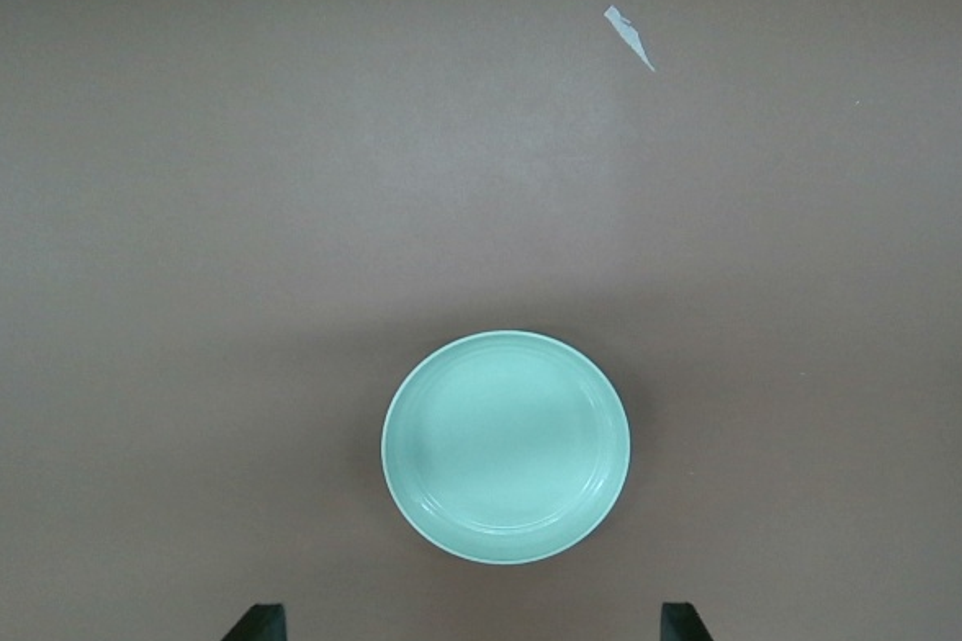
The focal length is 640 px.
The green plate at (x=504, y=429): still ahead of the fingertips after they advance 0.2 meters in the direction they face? yes
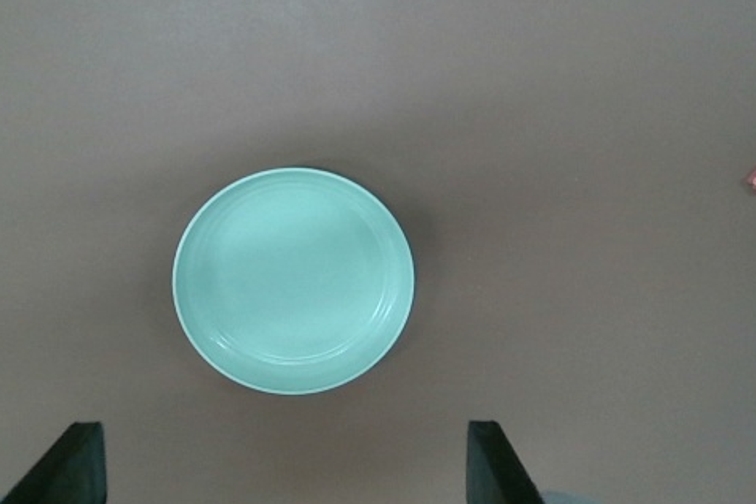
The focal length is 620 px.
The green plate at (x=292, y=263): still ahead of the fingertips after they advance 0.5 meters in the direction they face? no
